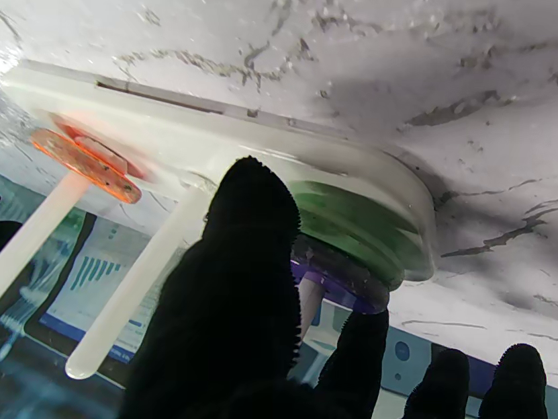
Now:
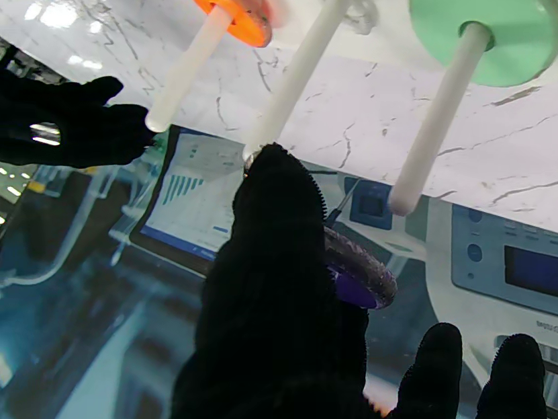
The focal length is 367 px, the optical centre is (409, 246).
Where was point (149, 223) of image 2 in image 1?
[51, 311]
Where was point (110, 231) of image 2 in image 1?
[2, 317]
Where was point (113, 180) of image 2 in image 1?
hidden
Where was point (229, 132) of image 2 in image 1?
[140, 227]
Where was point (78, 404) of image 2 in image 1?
out of view
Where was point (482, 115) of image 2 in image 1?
hidden
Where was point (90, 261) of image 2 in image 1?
out of view
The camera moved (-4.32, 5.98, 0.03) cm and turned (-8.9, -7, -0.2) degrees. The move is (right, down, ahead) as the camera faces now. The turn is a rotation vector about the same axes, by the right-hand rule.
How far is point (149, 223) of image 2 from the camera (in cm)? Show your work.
Same point in image 1: (51, 311)
Lens distortion: too large to triangulate
Depth by eye: about 83.8 cm
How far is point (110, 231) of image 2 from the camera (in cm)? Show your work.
Same point in image 1: (2, 317)
Lens distortion: too large to triangulate
Depth by eye: about 86.1 cm
